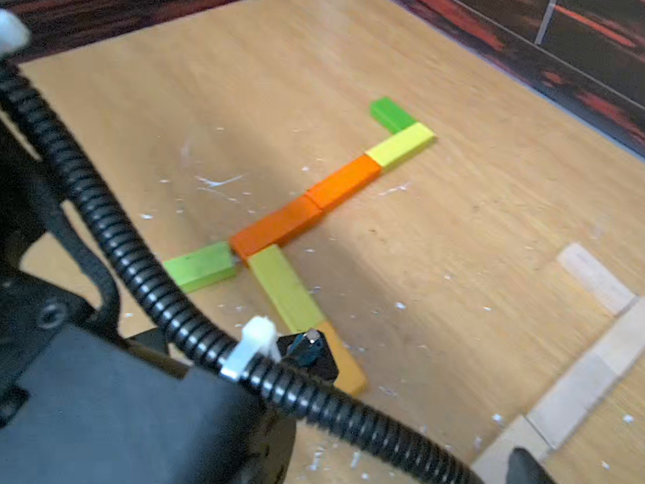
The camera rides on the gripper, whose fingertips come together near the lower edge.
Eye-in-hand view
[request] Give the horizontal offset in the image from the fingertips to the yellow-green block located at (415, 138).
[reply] Estimate: 4.4 centimetres to the right.
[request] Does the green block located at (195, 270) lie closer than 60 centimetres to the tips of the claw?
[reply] yep
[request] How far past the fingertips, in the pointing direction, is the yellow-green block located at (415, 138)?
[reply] 42.1 centimetres ahead.
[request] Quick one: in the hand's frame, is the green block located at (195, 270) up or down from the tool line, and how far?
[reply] It's 8.4 centimetres down.
